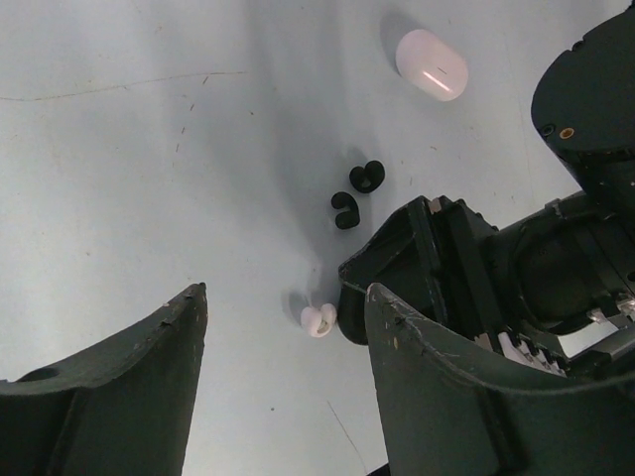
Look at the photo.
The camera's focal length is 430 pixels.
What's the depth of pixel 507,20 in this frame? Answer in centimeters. Pixel 507,20 sits about 40.0 cm away.
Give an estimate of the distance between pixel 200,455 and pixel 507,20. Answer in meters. Around 0.440 m, point to point.
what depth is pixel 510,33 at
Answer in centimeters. Pixel 510,33 sits about 40.3 cm away.
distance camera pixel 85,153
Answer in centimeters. Roughly 22.7 cm from the viewpoint.
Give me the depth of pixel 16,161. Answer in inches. It's roughly 8.3 in from the lens.
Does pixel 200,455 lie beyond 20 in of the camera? No
